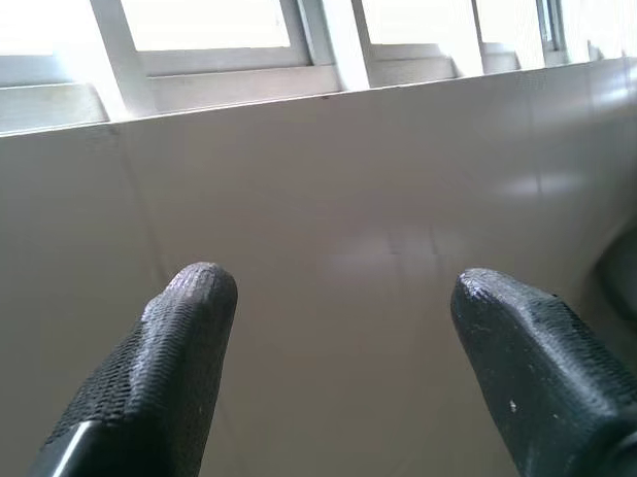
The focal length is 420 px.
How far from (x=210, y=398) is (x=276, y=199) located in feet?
0.501

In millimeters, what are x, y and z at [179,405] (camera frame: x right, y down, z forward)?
(-22, 26, 65)

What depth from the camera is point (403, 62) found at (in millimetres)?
437

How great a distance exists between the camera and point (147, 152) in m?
0.184

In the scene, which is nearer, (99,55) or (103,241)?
(103,241)

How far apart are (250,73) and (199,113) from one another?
0.436ft

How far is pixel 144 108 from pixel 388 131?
0.505 ft

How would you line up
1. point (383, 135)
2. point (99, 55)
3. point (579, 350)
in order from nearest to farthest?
point (579, 350) < point (99, 55) < point (383, 135)

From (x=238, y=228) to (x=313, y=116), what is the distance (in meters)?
0.081

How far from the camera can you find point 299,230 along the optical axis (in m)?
0.237

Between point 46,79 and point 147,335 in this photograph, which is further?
point 46,79

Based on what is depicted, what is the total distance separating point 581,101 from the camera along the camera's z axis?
1.789 feet

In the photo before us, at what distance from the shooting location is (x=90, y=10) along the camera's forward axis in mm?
217

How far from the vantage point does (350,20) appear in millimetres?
346

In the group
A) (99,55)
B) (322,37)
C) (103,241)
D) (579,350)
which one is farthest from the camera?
(322,37)

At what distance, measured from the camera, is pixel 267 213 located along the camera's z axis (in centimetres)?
22.3

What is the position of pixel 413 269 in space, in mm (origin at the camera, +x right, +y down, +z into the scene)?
(70, 23, 310)

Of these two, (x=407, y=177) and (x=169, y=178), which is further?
(x=407, y=177)

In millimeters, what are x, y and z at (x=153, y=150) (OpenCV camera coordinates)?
(-73, -39, 185)

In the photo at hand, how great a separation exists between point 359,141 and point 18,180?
0.183 m

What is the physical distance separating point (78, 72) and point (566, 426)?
0.284 metres

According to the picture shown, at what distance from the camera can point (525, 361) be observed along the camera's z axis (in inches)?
2.74

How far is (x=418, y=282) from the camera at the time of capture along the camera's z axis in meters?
0.315
